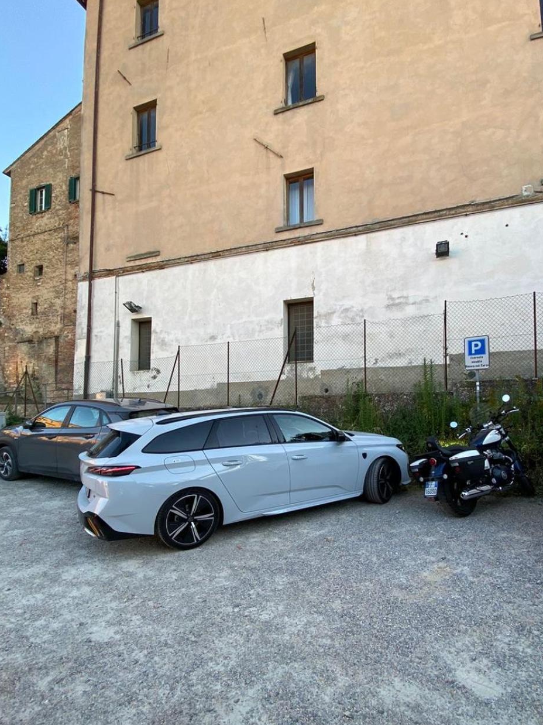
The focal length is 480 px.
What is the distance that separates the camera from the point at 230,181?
15785 millimetres

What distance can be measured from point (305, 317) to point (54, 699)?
1259cm

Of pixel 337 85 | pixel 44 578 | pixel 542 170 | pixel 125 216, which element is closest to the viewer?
pixel 44 578

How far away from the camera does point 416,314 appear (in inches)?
498

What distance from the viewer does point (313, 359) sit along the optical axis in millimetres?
13886

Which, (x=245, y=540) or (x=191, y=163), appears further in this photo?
(x=191, y=163)

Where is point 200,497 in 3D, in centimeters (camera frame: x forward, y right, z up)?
(493, -73, -142)

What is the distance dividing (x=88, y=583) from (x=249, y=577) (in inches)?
54.6

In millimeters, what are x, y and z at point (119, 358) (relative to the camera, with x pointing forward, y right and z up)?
(16728, -5195, 79)

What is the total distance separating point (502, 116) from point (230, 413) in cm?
1144

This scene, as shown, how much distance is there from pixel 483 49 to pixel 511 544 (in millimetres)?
13098

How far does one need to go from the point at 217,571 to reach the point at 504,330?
394 inches

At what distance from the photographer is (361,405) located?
10.5 m

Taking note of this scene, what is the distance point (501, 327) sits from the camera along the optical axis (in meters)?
11.6

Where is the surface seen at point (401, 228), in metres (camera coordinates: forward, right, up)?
(13.13, 3.54, 3.60)

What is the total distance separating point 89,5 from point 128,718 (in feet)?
79.1

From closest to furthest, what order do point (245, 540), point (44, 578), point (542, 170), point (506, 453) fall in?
point (44, 578), point (245, 540), point (506, 453), point (542, 170)

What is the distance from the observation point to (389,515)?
19.0 feet

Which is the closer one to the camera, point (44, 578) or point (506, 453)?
point (44, 578)

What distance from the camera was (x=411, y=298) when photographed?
42.0 feet

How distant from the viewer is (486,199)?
12.3m

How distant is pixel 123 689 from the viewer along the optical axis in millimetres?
2502

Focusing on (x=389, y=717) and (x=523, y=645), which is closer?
(x=389, y=717)
